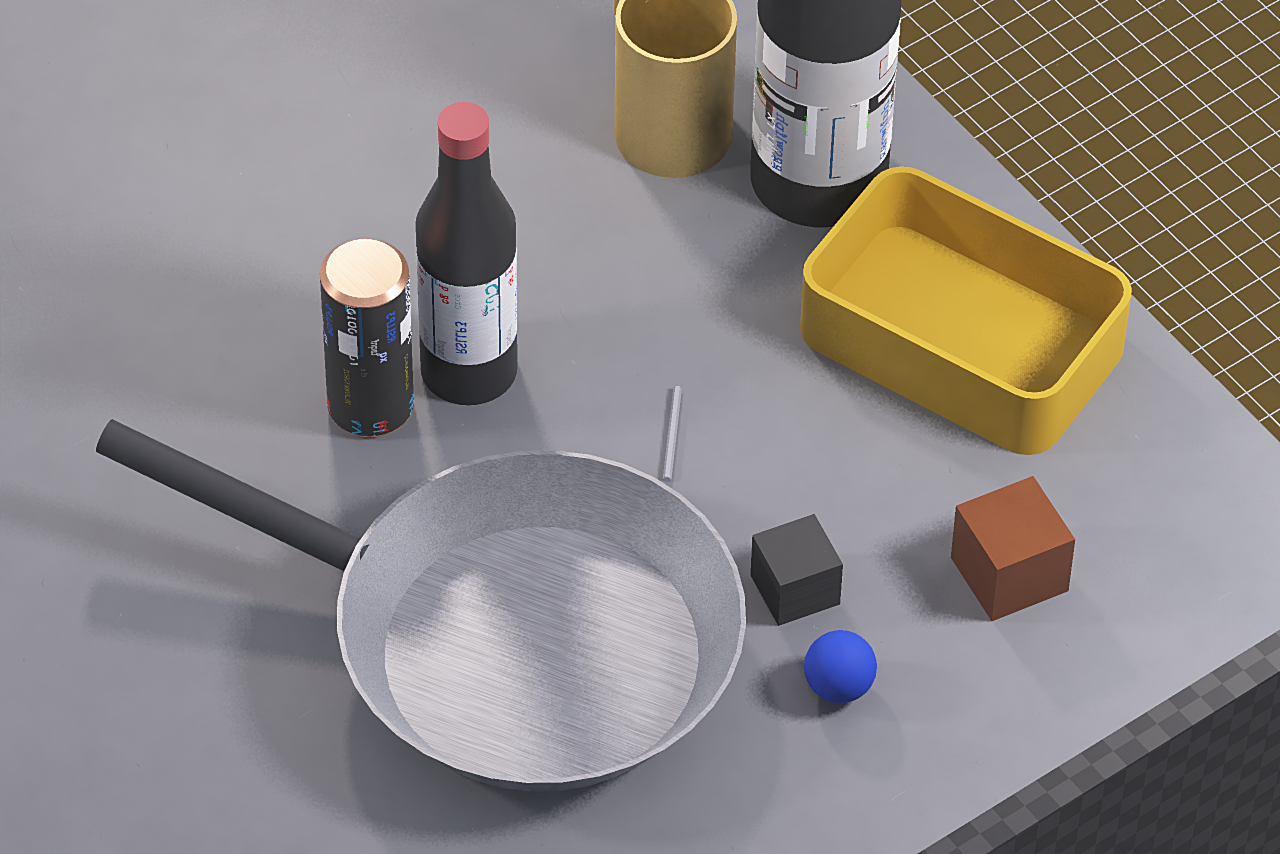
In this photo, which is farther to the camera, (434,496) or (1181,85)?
(1181,85)

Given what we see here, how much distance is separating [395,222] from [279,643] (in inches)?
13.06

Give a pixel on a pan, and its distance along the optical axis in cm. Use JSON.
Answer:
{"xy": [514, 608], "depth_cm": 308.6}

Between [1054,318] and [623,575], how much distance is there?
335 millimetres

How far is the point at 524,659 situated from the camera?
3064 millimetres

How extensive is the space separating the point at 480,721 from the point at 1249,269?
1384mm

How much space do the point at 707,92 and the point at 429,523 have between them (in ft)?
1.139

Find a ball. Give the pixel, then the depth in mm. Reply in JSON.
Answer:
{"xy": [840, 666], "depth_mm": 3020}

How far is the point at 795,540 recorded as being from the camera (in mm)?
3074

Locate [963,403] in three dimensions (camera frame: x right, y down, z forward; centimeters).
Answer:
(19.7, -1.4, 316.1)

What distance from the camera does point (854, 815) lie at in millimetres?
3004

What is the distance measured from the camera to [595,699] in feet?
9.995

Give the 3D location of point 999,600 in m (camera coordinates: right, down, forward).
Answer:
(0.213, 0.103, 3.075)

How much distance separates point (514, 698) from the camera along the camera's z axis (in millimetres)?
3046

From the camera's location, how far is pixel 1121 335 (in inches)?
125.55

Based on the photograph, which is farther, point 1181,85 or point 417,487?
point 1181,85

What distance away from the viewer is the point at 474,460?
3.102 meters

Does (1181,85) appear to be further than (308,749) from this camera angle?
Yes

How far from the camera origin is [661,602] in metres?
3.090
